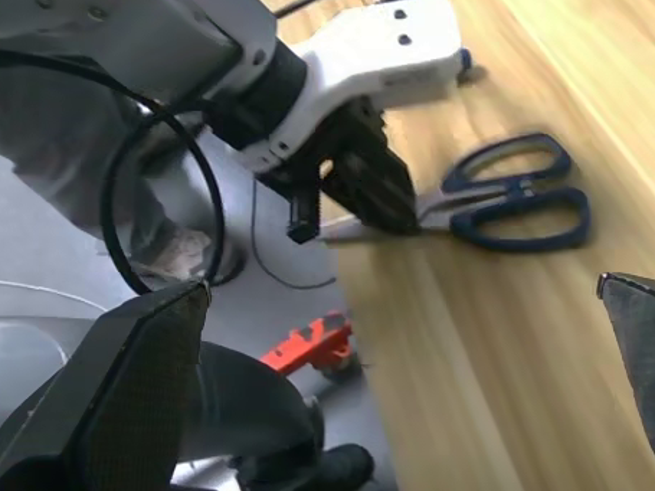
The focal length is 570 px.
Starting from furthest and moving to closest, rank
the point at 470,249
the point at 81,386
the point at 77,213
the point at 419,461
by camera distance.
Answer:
the point at 77,213
the point at 470,249
the point at 419,461
the point at 81,386

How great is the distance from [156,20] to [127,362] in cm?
18.9

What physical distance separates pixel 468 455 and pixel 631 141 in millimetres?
222

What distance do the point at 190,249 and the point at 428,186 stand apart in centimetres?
78.7

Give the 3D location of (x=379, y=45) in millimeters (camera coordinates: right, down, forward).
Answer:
(24, -92, 260)

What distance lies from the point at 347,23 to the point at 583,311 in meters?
0.19

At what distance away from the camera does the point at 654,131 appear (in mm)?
349

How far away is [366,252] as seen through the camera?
35.2cm

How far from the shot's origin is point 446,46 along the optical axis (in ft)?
0.82

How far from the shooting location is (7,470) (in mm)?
58

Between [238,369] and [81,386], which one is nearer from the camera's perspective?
[81,386]

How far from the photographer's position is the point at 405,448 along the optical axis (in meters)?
0.28

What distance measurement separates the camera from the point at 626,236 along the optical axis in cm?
31.3

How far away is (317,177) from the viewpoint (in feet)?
1.00

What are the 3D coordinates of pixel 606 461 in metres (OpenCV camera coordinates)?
(0.129, 0.100, 0.254)

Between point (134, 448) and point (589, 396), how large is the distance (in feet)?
0.84

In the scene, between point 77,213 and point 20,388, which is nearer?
point 20,388

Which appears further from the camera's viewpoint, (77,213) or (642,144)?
(77,213)

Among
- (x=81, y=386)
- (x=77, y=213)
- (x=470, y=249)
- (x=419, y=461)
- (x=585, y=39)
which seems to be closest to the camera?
(x=81, y=386)

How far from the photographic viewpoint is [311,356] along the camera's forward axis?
860mm

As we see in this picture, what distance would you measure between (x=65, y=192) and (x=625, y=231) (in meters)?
0.87

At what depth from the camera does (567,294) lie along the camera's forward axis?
0.996ft

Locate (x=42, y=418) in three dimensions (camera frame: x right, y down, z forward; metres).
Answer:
(-0.032, 0.020, 0.065)
